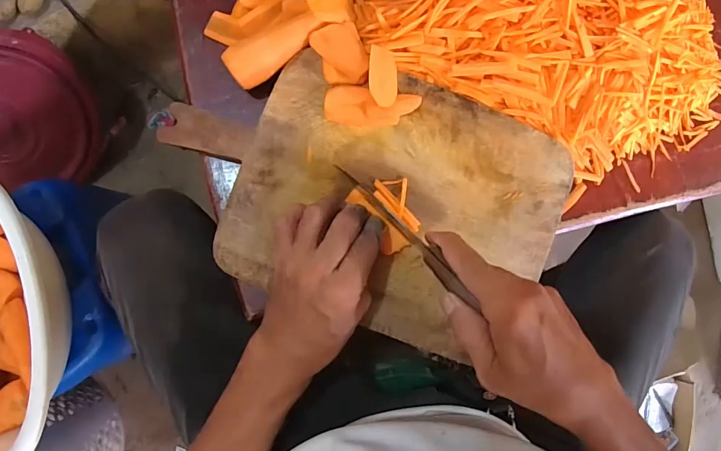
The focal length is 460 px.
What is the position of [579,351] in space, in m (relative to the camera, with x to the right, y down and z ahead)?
(0.153, 0.083, 0.284)

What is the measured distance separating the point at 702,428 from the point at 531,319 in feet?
3.538

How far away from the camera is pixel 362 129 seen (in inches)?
16.25

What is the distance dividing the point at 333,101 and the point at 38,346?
0.355m

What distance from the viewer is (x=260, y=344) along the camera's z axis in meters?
0.361

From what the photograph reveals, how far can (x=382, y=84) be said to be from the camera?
0.398 m

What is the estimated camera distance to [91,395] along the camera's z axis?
761 mm

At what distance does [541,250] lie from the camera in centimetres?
40.8

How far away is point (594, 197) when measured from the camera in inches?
17.45

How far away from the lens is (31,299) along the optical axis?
13.45 inches

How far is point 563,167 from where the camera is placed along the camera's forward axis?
412 mm

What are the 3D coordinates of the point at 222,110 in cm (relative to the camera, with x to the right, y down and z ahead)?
(-13.3, -11.6, 42.4)

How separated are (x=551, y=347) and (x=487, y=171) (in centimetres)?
18.9

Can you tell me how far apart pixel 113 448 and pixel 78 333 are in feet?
1.312

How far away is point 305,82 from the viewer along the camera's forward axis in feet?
1.351

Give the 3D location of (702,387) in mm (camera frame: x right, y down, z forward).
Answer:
(882, 368, 875)
